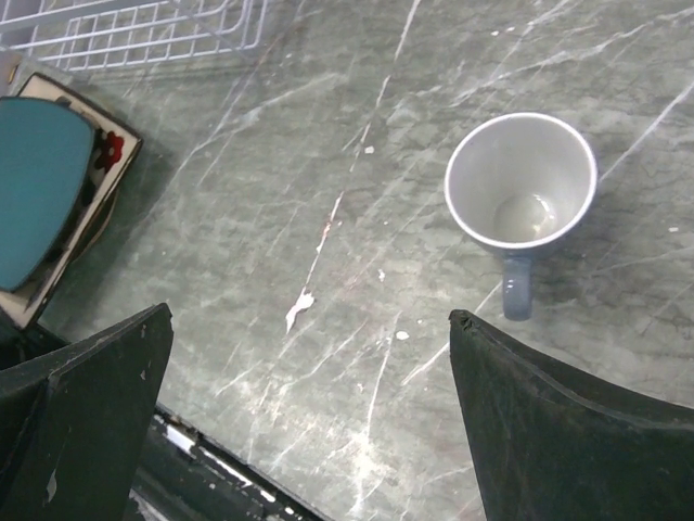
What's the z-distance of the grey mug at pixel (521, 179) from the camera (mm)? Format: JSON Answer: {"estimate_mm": 291}
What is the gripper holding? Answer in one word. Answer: Nothing
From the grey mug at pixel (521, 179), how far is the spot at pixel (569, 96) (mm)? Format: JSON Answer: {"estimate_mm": 75}
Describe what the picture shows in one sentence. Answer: A gripper with two dark fingers is open above a grey marbled surface with a mug on the right, a white wire rack at the top left and a teal object at the left edge.
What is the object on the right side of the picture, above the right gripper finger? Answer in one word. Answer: Mug
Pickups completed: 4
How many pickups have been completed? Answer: 4 pickups have been completed.
